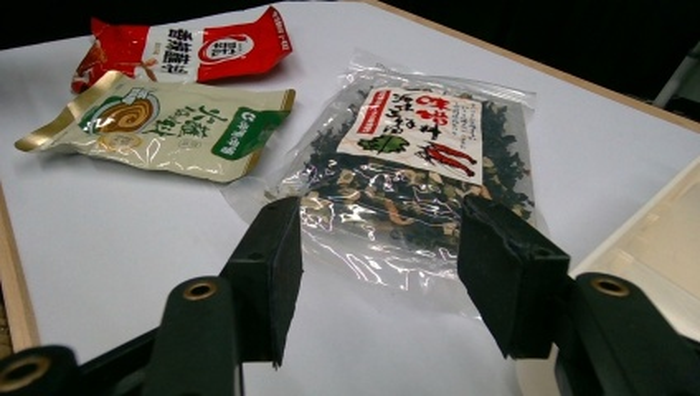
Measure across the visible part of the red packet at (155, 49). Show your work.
Actual size ≈ 20.4 cm
Opposite edges: (85, 56), (287, 37)
Apparent size = √((287 − 85)² + (56 − 37)²) = 203 px
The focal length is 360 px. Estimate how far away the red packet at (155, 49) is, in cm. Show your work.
Depth = focal length × actual size / apparent size = 360 × 20.4 / 203 = 36.2 cm
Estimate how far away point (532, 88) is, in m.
0.395
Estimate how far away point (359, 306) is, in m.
0.194
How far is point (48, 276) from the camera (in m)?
0.200
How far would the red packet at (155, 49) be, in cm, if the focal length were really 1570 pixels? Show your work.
Depth = focal length × actual size / apparent size = 1570 × 20.4 / 203 = 157.8 cm
